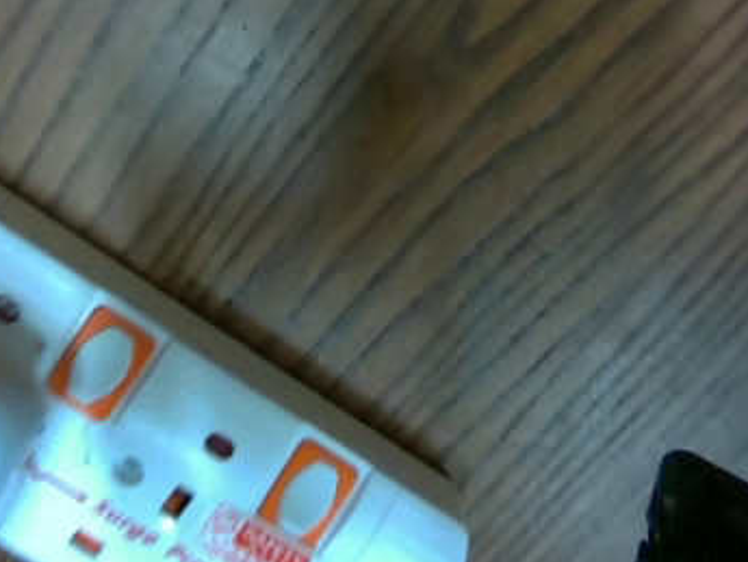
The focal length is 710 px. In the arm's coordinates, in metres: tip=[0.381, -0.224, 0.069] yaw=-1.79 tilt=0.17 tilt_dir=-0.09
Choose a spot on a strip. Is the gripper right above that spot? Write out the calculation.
Strip: at (300, 545)
Where the gripper would land: (320, 294)
Offset right in the image ~ -0.003 m
Offset up in the image ~ -0.050 m
Image right, in the arm's axes = (cos(yaw), sin(yaw)) = (cos(-1.79), sin(-1.79)) = (-0.217, -0.976)
Image up, in the arm's axes = (-sin(yaw), cos(yaw)) = (0.976, -0.217)
Move = offset right * image right + offset up * image up = -0.003 * (-0.217, -0.976) + (-0.050) * (0.976, -0.217) = (-0.048, 0.014) m
Goal = tip + move = (0.381, -0.224) + (-0.048, 0.014) = (0.333, -0.210) m
Length of the move = sqrt((-0.048)**2 + 0.014**2) = 0.050 m
Lined up (within 0.02 m)? 0.050 >= 0.02, so no
